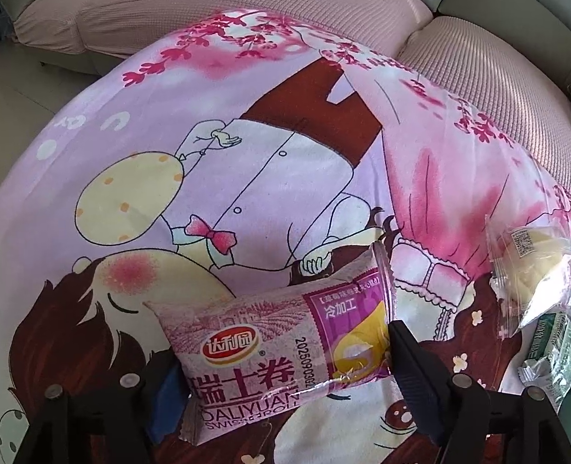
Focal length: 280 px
- What's the depth to the purple Swiss-roll packet at 275,348 in cm? Just the number.
= 8.6
- Is point 227,61 nearer to the camera than point 111,317, or the other way round?
= point 111,317
- What's the 3D distance point 305,376 to the purple Swiss-roll packet at 275,348 in cm? Just the number.
= 1.4
